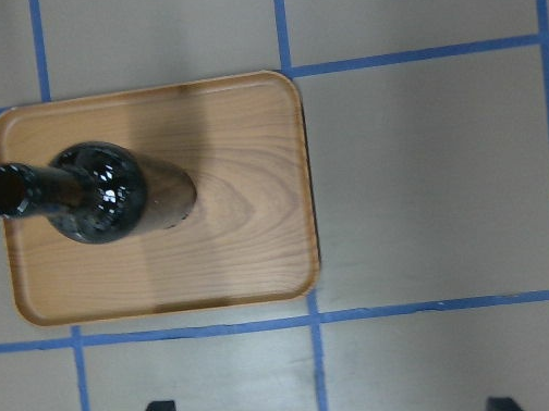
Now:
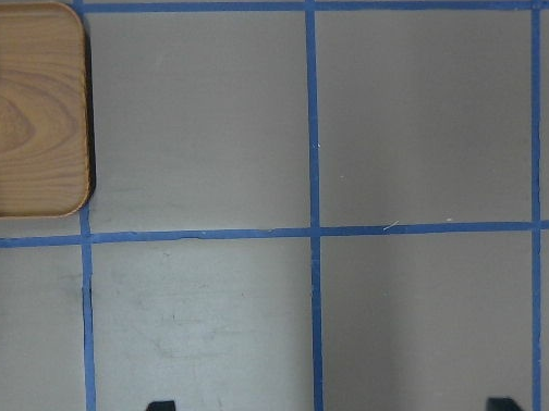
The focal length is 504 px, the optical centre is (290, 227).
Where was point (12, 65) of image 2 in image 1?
[224, 143]
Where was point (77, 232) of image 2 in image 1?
[305, 312]
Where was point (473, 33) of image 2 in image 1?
out of view
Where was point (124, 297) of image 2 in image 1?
[360, 378]
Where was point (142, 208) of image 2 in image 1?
[372, 282]
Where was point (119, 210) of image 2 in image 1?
[347, 286]
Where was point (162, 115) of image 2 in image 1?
[387, 180]
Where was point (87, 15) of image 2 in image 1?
[297, 79]
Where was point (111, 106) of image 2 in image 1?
[331, 175]
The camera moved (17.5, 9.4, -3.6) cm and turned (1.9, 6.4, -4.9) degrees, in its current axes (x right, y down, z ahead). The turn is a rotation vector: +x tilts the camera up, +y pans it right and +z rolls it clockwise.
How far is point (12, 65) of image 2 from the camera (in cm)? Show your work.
Same point in image 1: (224, 143)
Lens distortion: small
Corrected for the turn = (224, 143) rotated by (-1.9, -6.4, 4.9) degrees = (173, 151)
Disparity in x = 173 - 12 = 161 px
Pixels from centre = 173 - 290 = -117 px
Depth = (focal length * move right - pixels from centre * move ahead) / disparity = (504 * 17.5 - (-117) * (-3.6)) / 161 = (8820 - 421.2) / 161 = 8398.8 / 161 = 52.2 cm
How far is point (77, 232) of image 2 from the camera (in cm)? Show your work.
Same point in image 1: (305, 312)
Lens distortion: small
Corrected for the turn = (305, 312) rotated by (-1.9, -6.4, 4.9) degrees = (240, 328)
Disparity in x = 240 - 77 = 163 px
Pixels from centre = 240 - 290 = -50 px
Depth = (focal length * move right - pixels from centre * move ahead) / disparity = (504 * 17.5 - (-50) * (-3.6)) / 163 = (8820 - 180) / 163 = 8640 / 163 = 53.0 cm
